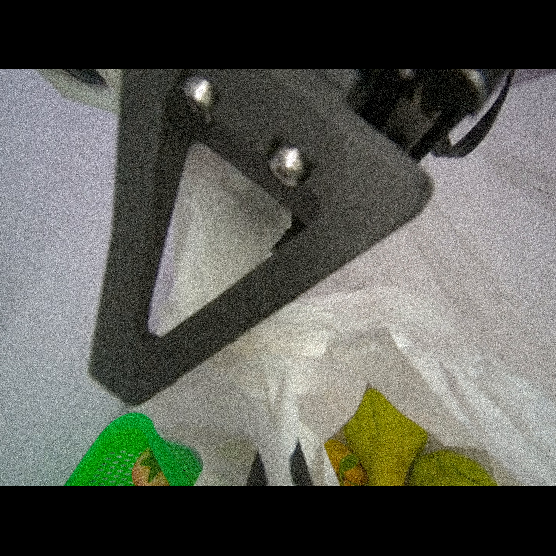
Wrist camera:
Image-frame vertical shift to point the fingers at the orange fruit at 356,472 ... down
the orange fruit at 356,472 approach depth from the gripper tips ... 70 mm
